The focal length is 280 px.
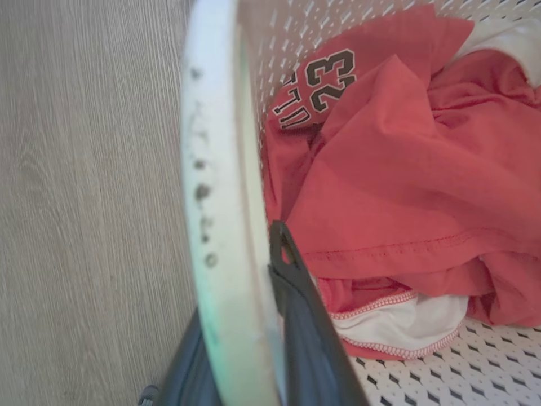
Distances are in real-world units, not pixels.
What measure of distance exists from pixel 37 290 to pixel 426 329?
1.368 feet

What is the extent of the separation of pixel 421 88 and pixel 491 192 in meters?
0.060

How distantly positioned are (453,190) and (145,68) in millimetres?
358

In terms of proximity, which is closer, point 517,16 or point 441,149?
point 441,149

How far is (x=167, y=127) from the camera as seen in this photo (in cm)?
33.9

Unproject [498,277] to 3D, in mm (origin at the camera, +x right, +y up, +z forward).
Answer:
(135, -44, 161)

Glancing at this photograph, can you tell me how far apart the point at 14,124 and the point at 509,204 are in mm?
474

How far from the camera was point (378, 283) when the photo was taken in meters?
0.168

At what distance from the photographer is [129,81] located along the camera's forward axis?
331 millimetres

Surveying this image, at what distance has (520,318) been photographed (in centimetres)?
16.9

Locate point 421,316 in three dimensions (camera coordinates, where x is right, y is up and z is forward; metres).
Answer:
(0.092, -0.069, 0.169)

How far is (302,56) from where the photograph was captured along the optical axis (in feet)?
0.530

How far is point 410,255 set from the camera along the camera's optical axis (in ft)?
0.486

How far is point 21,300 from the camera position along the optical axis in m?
0.329

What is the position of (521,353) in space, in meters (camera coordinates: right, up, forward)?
(0.151, -0.091, 0.161)

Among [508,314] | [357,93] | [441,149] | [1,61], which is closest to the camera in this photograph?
[441,149]

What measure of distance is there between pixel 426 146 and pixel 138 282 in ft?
1.123

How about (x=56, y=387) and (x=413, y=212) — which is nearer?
(x=413, y=212)

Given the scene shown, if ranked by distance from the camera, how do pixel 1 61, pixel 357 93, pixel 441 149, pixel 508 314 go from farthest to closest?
1. pixel 1 61
2. pixel 508 314
3. pixel 357 93
4. pixel 441 149

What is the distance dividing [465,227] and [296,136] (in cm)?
11.0

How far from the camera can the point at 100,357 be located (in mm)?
340

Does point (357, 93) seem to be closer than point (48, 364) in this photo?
Yes

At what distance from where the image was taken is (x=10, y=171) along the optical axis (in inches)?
12.49
